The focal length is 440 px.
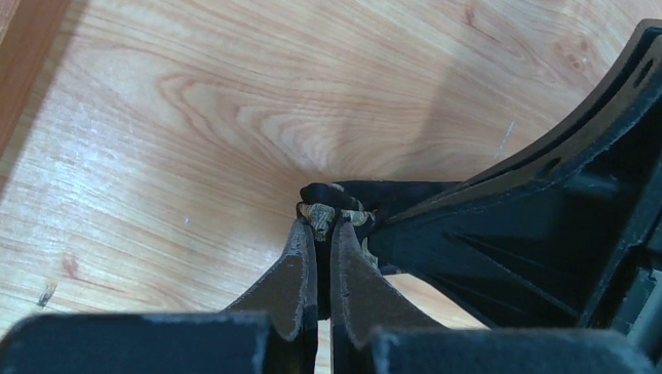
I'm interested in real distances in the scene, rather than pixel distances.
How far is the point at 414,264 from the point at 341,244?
0.194 ft

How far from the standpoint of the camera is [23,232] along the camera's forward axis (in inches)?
6.39

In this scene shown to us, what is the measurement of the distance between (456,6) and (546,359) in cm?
20.9

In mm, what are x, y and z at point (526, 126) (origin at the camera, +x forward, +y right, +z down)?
(238, 105, -33)

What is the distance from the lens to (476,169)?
0.231 m

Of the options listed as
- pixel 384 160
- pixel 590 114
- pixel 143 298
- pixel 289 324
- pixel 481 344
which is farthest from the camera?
pixel 384 160

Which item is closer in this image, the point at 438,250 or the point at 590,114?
the point at 590,114

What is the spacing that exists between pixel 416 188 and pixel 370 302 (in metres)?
0.120

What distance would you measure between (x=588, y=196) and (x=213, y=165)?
0.442 ft

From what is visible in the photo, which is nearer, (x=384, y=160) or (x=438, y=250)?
(x=438, y=250)

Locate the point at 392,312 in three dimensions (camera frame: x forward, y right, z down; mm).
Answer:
(78, 11, 22)

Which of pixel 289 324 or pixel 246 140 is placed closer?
pixel 289 324

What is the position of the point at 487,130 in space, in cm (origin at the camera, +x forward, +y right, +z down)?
(22.9, 8.1, -2.9)

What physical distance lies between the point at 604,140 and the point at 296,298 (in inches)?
3.28

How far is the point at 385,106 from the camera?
20.6 cm

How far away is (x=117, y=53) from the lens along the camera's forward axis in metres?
0.163

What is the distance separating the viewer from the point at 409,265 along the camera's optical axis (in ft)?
0.560

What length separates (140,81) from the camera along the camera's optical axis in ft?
0.551

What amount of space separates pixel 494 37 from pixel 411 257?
0.126m

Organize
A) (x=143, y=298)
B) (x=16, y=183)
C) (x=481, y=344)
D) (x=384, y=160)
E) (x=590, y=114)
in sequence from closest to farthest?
1. (x=481, y=344)
2. (x=590, y=114)
3. (x=16, y=183)
4. (x=143, y=298)
5. (x=384, y=160)

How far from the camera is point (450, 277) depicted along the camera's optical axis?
6.45 inches

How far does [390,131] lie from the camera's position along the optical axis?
0.687ft

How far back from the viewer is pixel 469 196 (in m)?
0.148
